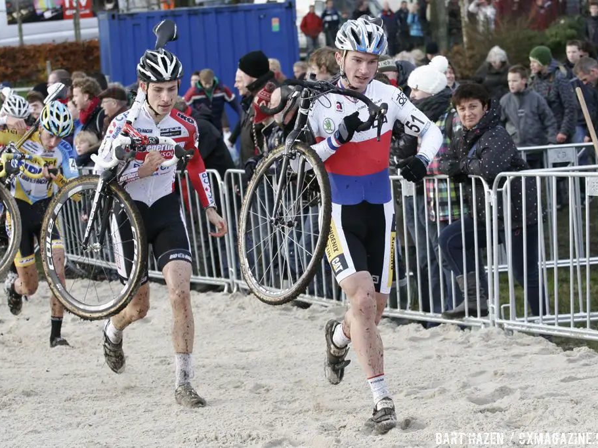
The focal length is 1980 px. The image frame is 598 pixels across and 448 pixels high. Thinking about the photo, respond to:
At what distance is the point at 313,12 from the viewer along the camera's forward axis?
140 feet

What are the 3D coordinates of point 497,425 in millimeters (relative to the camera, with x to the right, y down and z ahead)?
(1178, 1197, 11765)

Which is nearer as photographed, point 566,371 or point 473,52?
point 566,371

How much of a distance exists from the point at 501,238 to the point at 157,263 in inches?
141

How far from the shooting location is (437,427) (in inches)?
464

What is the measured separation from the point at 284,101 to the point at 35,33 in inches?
1506

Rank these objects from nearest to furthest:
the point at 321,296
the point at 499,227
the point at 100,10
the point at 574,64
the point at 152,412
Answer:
the point at 152,412 < the point at 499,227 < the point at 321,296 < the point at 574,64 < the point at 100,10

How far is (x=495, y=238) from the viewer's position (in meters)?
15.7

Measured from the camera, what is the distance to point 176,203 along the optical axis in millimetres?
13653

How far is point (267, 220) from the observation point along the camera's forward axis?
12.2 metres

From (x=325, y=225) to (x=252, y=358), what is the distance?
548cm

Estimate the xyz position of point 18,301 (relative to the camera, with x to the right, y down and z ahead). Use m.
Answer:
(-2.62, 0.73, 18.51)

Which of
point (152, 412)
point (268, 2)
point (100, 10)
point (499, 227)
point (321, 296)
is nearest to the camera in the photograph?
point (152, 412)

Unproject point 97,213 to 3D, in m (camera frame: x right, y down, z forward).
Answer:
(-1.35, -0.07, 13.25)

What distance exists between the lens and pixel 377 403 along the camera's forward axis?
11754mm

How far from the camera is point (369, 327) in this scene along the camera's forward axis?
38.1 ft

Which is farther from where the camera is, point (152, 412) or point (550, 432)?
point (152, 412)

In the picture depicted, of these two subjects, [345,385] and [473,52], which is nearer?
[345,385]

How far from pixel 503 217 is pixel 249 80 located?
3144mm

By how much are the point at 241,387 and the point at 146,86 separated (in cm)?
268

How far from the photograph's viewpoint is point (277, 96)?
11698mm

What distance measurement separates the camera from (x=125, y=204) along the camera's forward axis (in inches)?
504

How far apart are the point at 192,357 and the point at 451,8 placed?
3353 cm
